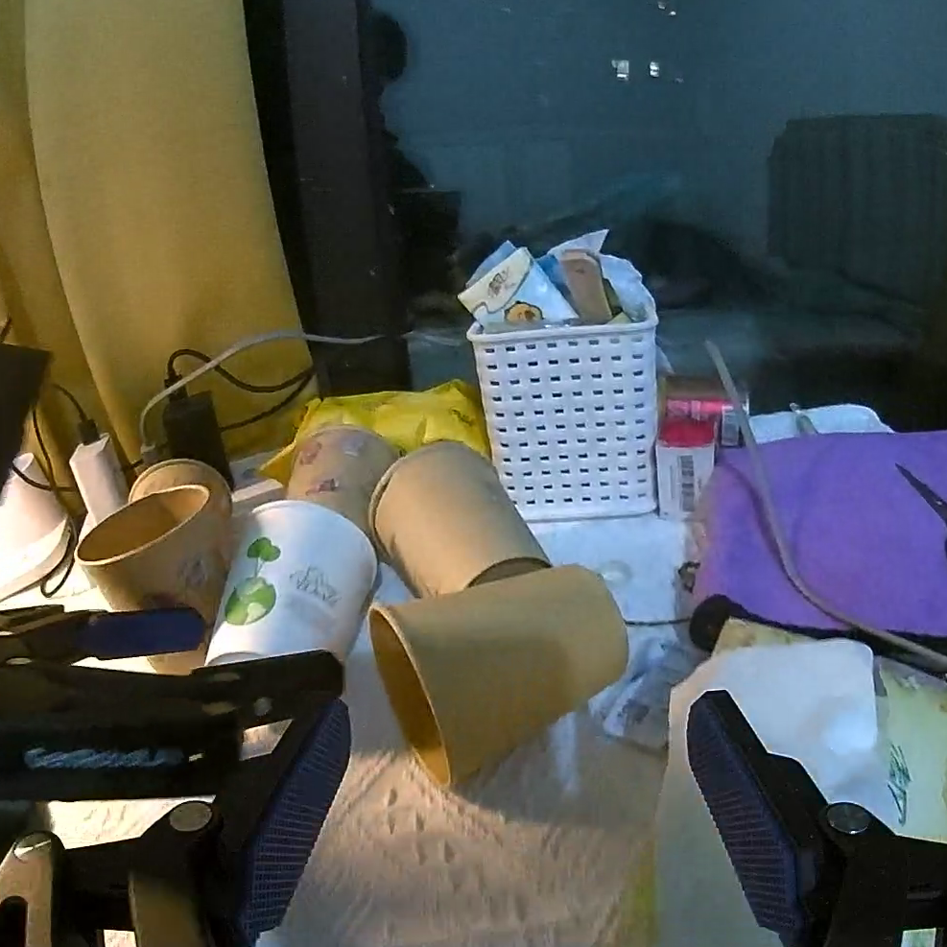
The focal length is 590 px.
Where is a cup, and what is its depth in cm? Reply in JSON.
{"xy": [476, 669], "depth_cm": 18.1}
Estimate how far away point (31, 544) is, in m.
0.356
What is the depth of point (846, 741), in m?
0.135
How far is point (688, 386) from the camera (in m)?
0.334
